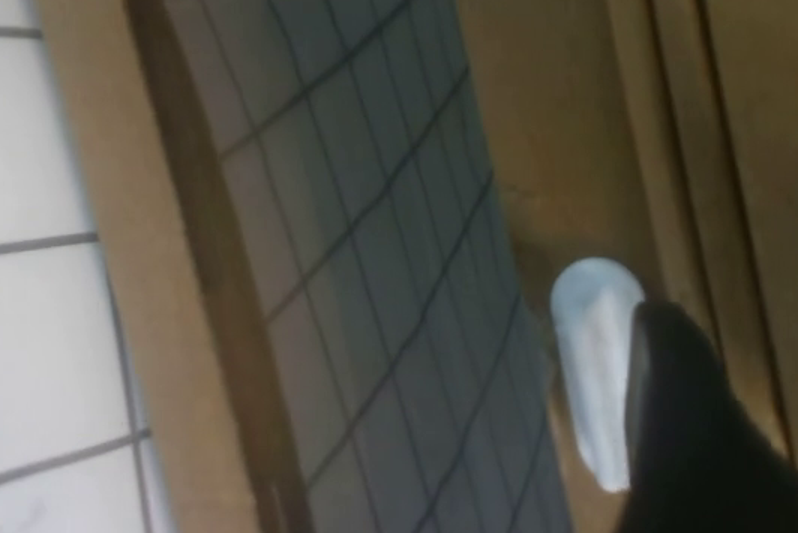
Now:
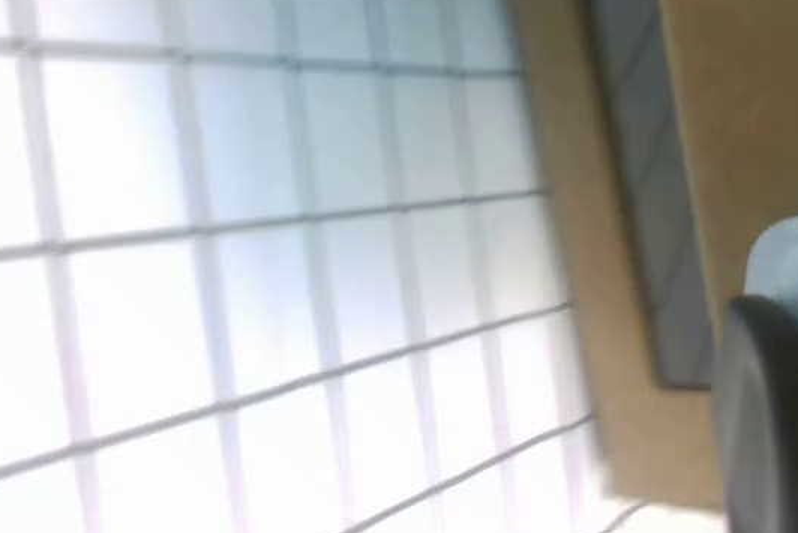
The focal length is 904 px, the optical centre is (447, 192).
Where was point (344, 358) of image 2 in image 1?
out of view
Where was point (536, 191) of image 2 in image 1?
[132, 433]
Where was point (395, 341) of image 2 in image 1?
out of view
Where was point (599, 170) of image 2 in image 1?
[210, 409]
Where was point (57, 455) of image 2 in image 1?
out of view
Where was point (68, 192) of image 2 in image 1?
out of view
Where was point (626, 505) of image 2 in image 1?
out of view
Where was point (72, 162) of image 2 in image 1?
out of view
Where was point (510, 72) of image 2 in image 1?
[74, 237]
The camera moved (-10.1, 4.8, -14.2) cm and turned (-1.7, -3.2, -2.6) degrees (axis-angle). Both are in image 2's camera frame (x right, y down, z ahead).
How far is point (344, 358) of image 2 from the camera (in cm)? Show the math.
In image 1: out of view, so can't triangulate
Depth by eye ≈ 27.9 cm
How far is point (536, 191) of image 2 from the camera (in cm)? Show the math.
In image 1: (132, 433)
Lens distortion: small
Corrected for the turn = (132, 433) rotated by (1.7, 3.2, 2.6) degrees = (180, 387)
Shift in x = 180 − 536 = -356 px
Pixels from centre = 180 − 447 = -267 px
Depth = (focal length × move right − pixels from centre × move ahead) ÷ shift = (904 × (-10.1) − (-267) × (-14.2)) ÷ (-356) = (-9130.4 − 3791.4) ÷ (-356) = -12921.8 ÷ (-356) = 36.3 cm
